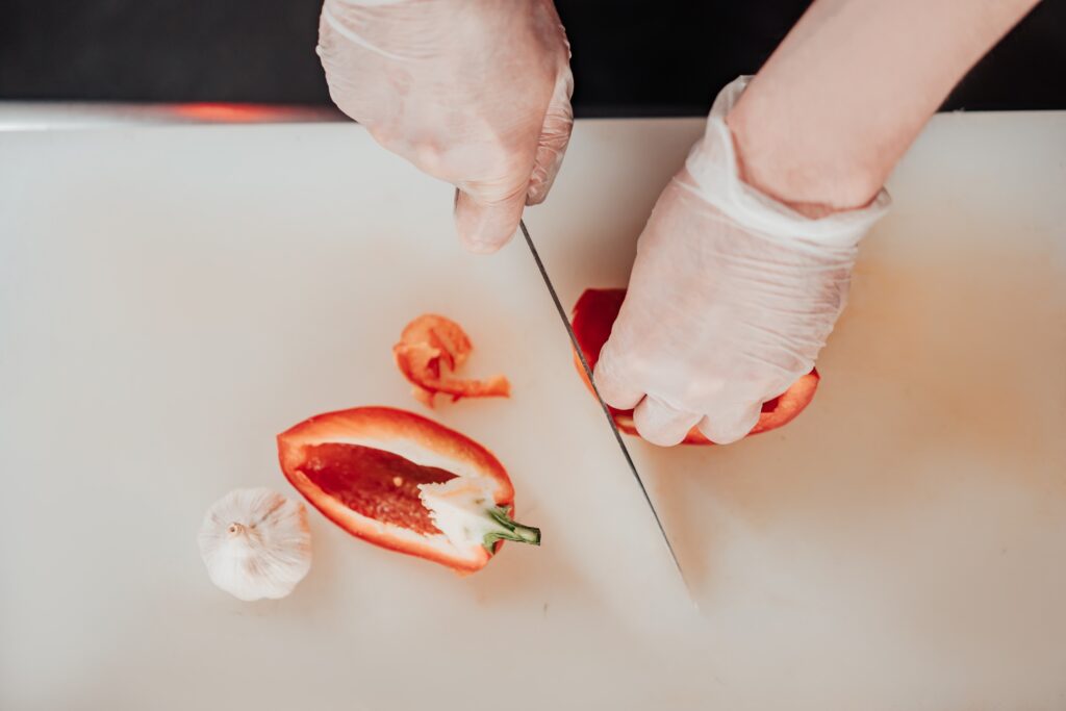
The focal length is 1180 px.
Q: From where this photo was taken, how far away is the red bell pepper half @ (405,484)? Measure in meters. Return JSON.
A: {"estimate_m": 0.554}
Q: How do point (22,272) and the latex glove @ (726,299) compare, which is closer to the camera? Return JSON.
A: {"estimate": "latex glove @ (726,299)"}
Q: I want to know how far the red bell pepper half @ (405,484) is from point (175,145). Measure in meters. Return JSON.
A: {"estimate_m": 0.212}
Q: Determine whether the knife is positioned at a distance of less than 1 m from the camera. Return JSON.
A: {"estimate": true}
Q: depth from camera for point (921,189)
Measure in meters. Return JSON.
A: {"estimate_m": 0.599}
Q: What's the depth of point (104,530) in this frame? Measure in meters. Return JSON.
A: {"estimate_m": 0.567}
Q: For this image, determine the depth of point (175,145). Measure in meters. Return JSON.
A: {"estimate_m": 0.601}
